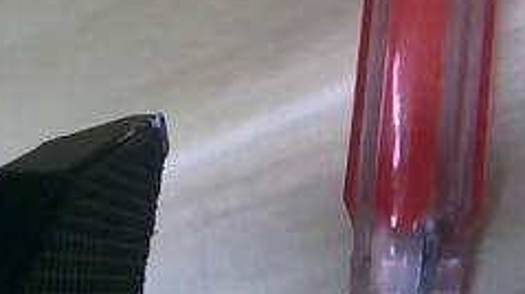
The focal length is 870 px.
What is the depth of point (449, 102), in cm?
14.5
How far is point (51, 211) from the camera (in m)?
0.071
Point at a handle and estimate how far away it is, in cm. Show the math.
Pixel: (427, 82)
Endpoints: (355, 107), (489, 119)
Apparent span = √((489 − 355)² + (119 − 107)²) = 135 px
Physical span ≈ 2.3 cm
Depth = focal length × physical span / apparent span = 870 × 2.3 / 135 = 14.8 cm
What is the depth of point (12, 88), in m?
0.179
